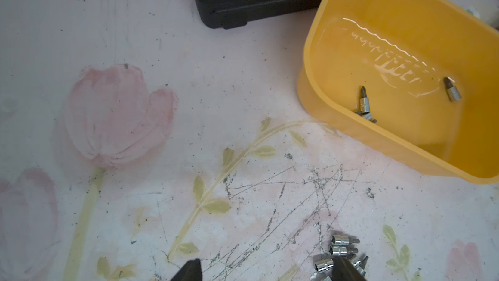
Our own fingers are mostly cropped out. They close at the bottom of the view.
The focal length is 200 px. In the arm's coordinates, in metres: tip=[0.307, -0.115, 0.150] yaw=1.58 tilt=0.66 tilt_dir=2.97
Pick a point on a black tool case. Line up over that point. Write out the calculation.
Black tool case: pixel (231, 1)
Where the gripper would land: (251, 227)
Gap right in the picture ≈ -0.025 m
Gap up in the picture ≈ 0.216 m
Picture right, in the arm's axes = (cos(yaw), sin(yaw)) = (cos(1.58), sin(1.58)) = (-0.009, 1.000)
Picture up, in the arm's axes = (-sin(yaw), cos(yaw)) = (-1.000, -0.009)
Move = gap right * picture right + gap up * picture up = -0.025 * (-0.009, 1.000) + 0.216 * (-1.000, -0.009) = (-0.216, -0.027) m
Goal = tip + move = (0.307, -0.115) + (-0.216, -0.027) = (0.091, -0.142) m
Distance to move = sqrt((-0.216)^2 + (-0.027)^2) = 0.218 m
Already lined up (within 0.02 m)? 0.218 >= 0.02, so no
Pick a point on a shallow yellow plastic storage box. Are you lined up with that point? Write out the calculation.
Shallow yellow plastic storage box: pixel (389, 39)
Where the gripper would land: (251, 227)
Gap right in the picture ≈ 0.182 m
Gap up in the picture ≈ 0.222 m
Picture right, in the arm's axes = (cos(yaw), sin(yaw)) = (cos(1.58), sin(1.58)) = (-0.009, 1.000)
Picture up, in the arm's axes = (-sin(yaw), cos(yaw)) = (-1.000, -0.009)
Move = gap right * picture right + gap up * picture up = 0.182 * (-0.009, 1.000) + 0.222 * (-1.000, -0.009) = (-0.224, 0.180) m
Goal = tip + move = (0.307, -0.115) + (-0.224, 0.180) = (0.083, 0.065) m
Distance to move = sqrt((-0.224)^2 + 0.180^2) = 0.287 m
Lined up (within 0.02 m)? 0.287 >= 0.02, so no
